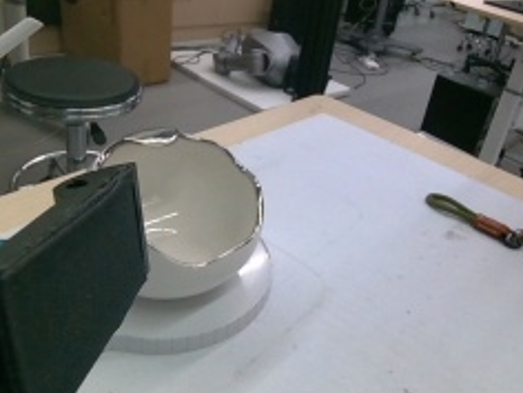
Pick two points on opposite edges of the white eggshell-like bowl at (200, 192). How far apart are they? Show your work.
Real size ≈ 12.7 cm
Edge pixels: (164, 131), (215, 285)
Size in pixels = sqrt((215 - 164)^2 + (285 - 131)^2) = 162 px
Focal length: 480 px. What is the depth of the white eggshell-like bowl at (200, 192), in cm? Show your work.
Depth = focal length * real size / size in pixels = 480 * 12.7 / 162 = 37.6 cm
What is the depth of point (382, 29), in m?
3.962
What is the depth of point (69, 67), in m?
1.255
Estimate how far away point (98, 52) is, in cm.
224.8
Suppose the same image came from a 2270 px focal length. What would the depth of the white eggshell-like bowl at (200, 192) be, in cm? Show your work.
Depth = focal length * real size / size in pixels = 2270 * 12.7 / 162 = 178.0 cm
